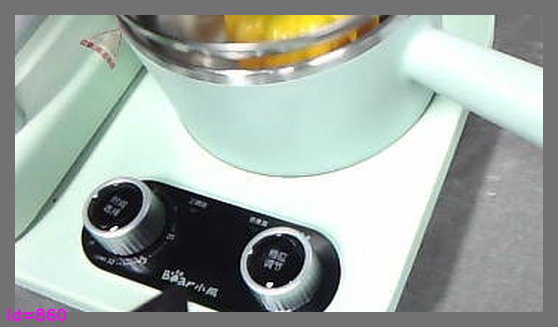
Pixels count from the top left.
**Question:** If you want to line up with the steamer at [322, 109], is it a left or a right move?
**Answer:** Easy: left.

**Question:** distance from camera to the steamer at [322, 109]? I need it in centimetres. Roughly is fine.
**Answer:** About 30 centimeters from the camera.

